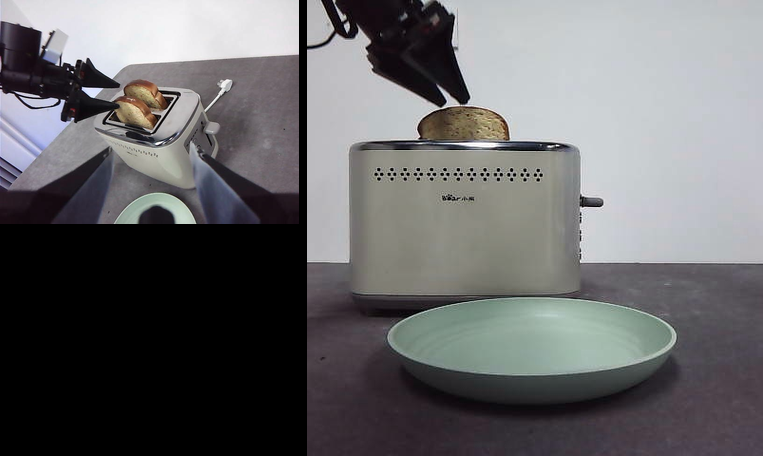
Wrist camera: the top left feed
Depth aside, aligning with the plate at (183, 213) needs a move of 62 mm to the right and 281 mm down.
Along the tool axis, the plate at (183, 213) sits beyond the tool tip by 214 mm.
